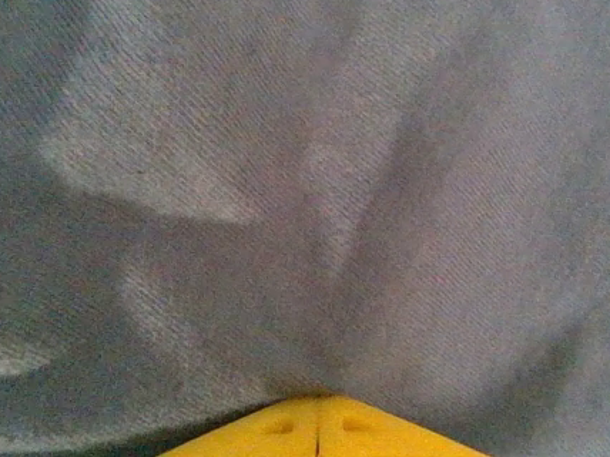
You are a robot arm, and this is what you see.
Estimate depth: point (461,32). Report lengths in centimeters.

~8.7cm

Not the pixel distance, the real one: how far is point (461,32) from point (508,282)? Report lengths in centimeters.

~4.4cm

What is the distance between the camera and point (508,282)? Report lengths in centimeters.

~9.9cm

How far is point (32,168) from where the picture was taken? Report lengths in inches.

~2.8in

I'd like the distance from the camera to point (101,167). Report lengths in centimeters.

~7.2cm

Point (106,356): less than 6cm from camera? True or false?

false

